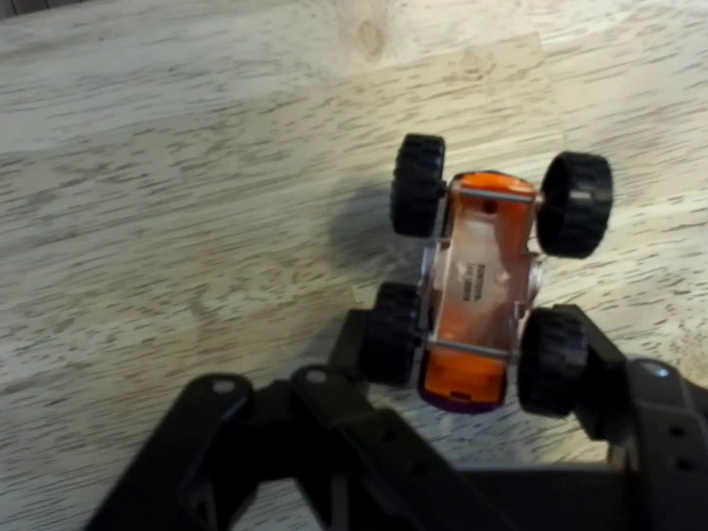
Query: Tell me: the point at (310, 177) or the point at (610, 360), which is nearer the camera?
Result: The point at (610, 360)
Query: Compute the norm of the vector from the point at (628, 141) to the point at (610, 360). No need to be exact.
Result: 86 millimeters
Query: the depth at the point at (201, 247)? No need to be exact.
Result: 177 millimeters
